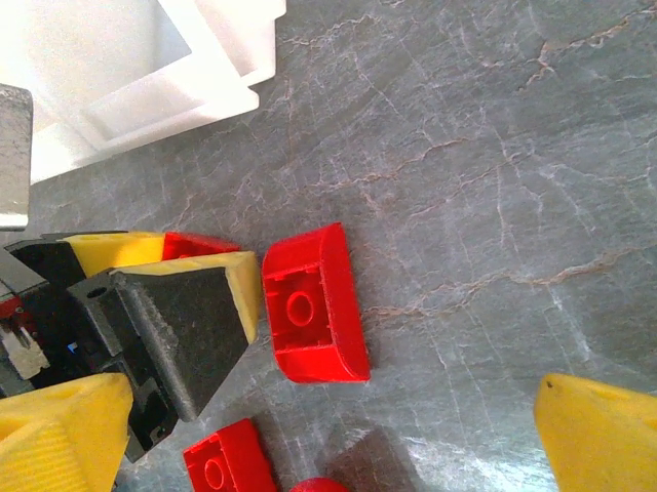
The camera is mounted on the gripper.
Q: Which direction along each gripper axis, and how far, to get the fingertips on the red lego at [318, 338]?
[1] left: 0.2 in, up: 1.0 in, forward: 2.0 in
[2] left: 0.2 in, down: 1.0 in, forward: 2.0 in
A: 2
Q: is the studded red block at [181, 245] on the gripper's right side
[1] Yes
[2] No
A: 2
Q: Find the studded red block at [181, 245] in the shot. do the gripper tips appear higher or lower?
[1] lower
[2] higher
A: 1
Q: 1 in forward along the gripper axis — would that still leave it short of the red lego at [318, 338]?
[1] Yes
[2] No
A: 1
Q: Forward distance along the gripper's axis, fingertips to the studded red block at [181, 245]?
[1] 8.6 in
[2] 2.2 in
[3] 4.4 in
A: 3
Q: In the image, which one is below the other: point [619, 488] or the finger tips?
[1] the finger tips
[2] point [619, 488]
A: 2
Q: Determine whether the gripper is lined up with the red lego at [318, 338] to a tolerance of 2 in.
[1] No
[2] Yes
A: 2
